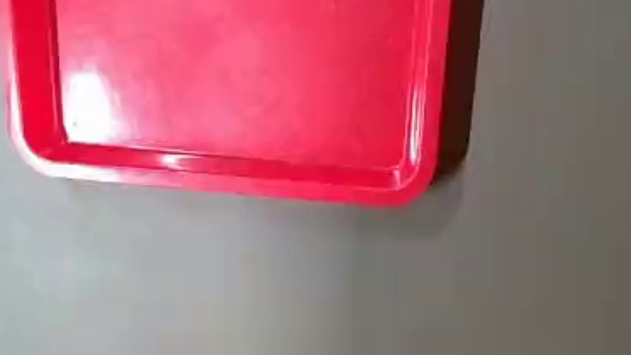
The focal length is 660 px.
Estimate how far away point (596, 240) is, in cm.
50.5
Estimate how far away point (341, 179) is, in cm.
49.4
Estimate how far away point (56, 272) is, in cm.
56.7
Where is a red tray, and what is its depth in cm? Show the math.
Pixel: (226, 7)
Edges: (0, 21), (448, 21)
Size in pixels = 448 - 0 = 448 px
True size ≈ 32.8 cm
Depth = focal length × true size / size in pixels = 660 × 32.8 / 448 = 48.3 cm
